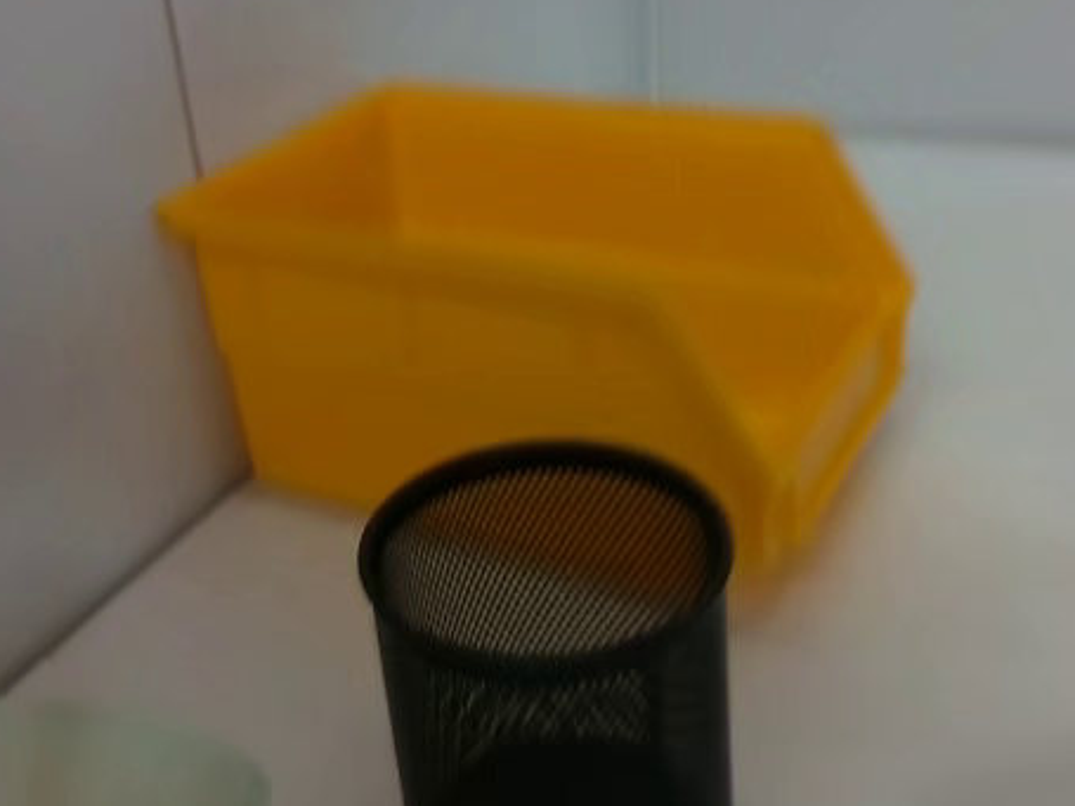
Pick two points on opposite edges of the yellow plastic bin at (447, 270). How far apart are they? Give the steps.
True size: about 24.1 cm
Edge pixels: (206, 300), (901, 357)
Size in the image = sqrt((901 - 206)^2 + (357 - 300)^2) = 697 px
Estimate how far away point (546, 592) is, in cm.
36.9
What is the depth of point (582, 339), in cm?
41.9
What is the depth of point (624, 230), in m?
0.546
